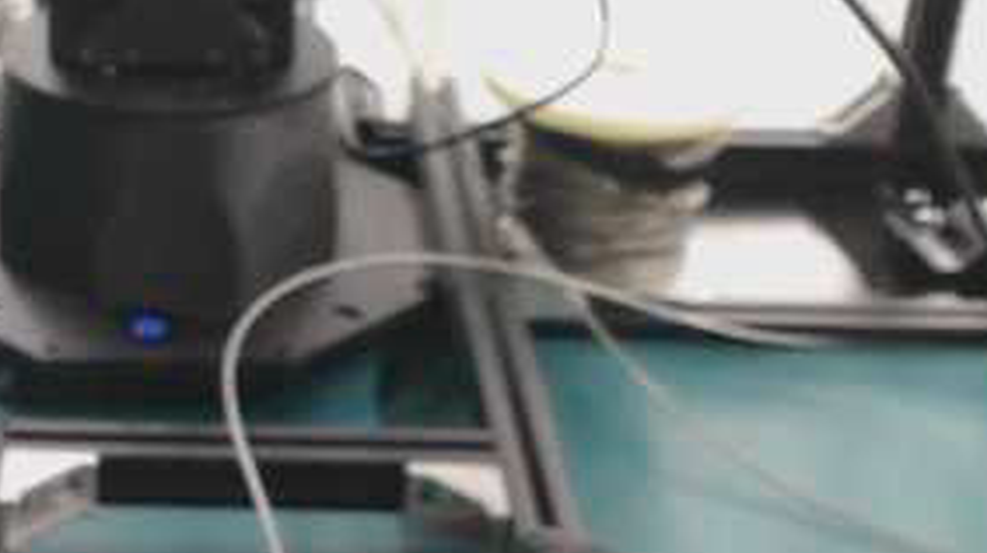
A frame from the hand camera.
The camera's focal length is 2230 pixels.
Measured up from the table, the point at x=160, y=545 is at 0.000 metres.
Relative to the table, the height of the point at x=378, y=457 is 0.035 metres.
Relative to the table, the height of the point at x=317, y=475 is 0.030 metres.
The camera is 0.375 metres above the table.
